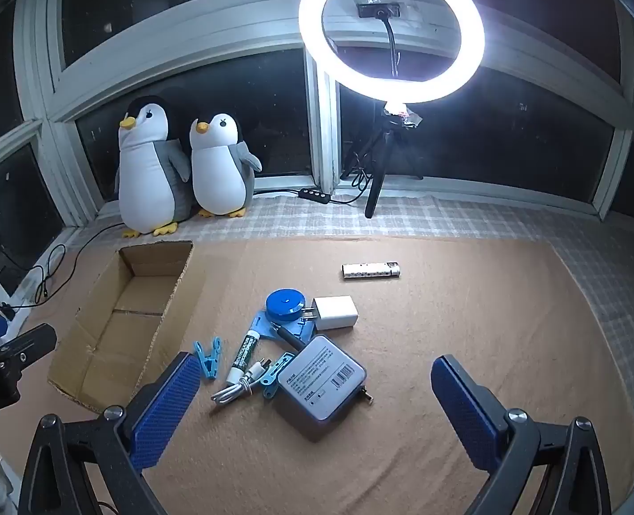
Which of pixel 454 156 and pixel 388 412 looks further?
pixel 454 156

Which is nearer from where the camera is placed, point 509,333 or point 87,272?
point 509,333

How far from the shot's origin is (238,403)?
0.828 ft

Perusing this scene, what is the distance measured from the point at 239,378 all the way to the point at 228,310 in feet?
0.371

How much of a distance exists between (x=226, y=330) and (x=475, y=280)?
36.1 centimetres

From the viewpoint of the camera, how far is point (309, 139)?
54.9 centimetres

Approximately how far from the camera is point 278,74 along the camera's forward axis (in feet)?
1.480

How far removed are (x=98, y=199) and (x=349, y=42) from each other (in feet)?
2.535

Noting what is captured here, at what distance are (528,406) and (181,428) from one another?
39.5 cm

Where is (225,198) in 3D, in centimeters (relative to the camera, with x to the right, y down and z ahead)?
(-17.5, -11.5, 49.6)

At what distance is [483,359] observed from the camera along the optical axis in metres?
0.268

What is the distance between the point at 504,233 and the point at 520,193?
21.9 centimetres

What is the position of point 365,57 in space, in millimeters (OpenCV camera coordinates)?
(73, -305, 329)

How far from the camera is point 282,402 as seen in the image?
0.830 feet

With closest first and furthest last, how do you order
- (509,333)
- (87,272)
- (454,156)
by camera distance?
(509,333) → (87,272) → (454,156)

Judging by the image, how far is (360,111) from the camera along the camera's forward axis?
47.5 centimetres

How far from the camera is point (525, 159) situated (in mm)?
506

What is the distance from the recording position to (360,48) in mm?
321

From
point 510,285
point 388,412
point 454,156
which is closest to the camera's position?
point 388,412

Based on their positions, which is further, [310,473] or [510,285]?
[510,285]

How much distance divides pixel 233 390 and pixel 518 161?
0.747 m

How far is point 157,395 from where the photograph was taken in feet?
0.237

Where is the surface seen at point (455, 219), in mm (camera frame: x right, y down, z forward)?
(271, -77, 489)
